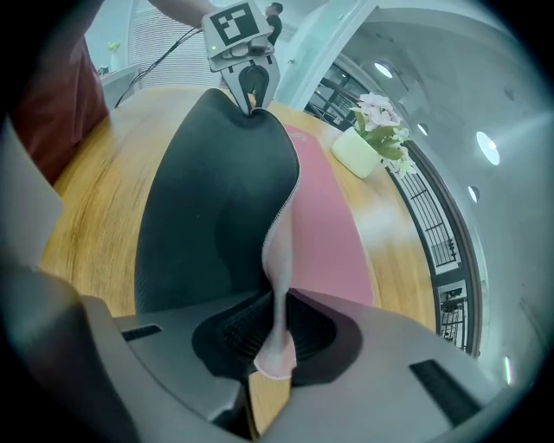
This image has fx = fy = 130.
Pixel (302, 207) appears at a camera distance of 169 mm.
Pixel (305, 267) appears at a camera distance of 134 mm.
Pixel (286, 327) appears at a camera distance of 91 mm.
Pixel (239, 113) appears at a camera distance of 183 mm.
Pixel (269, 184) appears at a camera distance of 144 mm.
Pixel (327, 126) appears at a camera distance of 404 mm.
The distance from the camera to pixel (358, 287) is 153 mm.
